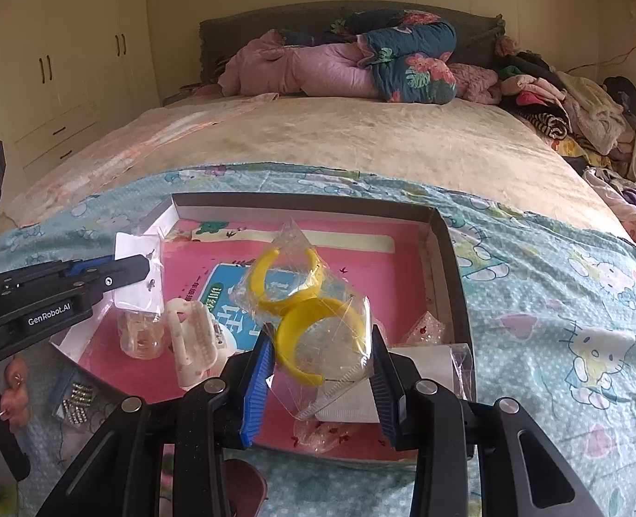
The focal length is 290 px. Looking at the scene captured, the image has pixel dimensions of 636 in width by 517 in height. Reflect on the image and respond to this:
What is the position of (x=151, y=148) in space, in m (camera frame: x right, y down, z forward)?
(-0.422, -0.280, 0.592)

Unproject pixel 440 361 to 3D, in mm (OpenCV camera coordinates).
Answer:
(61, 51, 127)

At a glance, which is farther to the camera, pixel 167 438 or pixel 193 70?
pixel 193 70

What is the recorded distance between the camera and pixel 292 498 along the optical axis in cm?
11.3

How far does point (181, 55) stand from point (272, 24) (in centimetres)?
103.6

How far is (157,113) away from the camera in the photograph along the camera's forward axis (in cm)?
115.9

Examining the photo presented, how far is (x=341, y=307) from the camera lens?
107 mm

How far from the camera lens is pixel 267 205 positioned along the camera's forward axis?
0.965 ft

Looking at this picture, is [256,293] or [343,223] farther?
[343,223]

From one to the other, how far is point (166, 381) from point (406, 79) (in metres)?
1.096

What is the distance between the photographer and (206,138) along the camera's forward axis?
1.959 feet

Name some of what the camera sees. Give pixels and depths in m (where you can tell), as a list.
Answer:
- white pack (420, 361)
- white card (131, 298): 0.161 m
- amber clip (140, 333): 0.170 m
- shallow cardboard box (450, 255): 0.209 m
- headboard (292, 18): 1.380 m
- Hello Kitty sheet (577, 329)

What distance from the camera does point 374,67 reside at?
89.7 centimetres

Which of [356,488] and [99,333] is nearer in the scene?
[356,488]

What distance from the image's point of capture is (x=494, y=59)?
3.771ft

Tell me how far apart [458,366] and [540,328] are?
0.368ft

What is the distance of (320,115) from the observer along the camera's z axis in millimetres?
708

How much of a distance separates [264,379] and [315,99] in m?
1.073
